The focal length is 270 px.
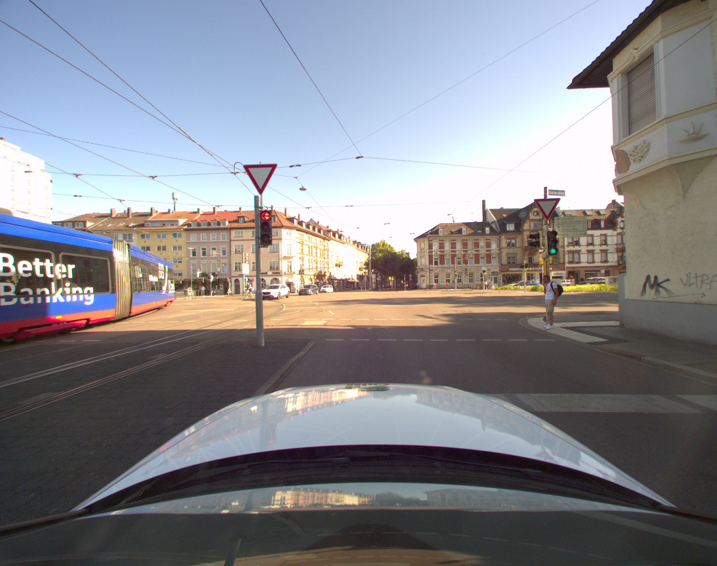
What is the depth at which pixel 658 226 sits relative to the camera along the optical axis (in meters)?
6.68

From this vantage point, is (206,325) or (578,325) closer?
(578,325)

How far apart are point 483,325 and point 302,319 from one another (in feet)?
22.0

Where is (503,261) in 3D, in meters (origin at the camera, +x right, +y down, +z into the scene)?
(29.95, -4.26, 57.21)

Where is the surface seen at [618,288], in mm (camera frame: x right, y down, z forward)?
(7325, 204, 7722)

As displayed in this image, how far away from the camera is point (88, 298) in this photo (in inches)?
347

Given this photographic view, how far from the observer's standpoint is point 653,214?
679cm

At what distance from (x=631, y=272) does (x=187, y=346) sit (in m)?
11.8

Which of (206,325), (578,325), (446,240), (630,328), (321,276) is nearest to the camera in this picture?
(630,328)

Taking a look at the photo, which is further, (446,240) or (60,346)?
(446,240)

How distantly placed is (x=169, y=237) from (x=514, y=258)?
74980 mm

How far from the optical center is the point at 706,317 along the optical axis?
5.73 metres

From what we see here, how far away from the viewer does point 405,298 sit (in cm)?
2371

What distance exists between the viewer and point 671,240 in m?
6.42

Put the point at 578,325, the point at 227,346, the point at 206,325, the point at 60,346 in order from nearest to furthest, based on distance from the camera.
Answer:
the point at 227,346 → the point at 60,346 → the point at 578,325 → the point at 206,325

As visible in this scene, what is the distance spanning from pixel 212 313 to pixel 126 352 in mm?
8669

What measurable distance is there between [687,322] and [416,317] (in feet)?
23.8

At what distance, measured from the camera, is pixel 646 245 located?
22.9 ft

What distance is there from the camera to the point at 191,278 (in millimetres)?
58230

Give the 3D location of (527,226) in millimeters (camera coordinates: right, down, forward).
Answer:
(34559, -11396, 56591)

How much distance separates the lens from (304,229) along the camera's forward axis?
206ft

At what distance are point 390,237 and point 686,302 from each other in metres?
18.9

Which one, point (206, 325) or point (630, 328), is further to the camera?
point (206, 325)
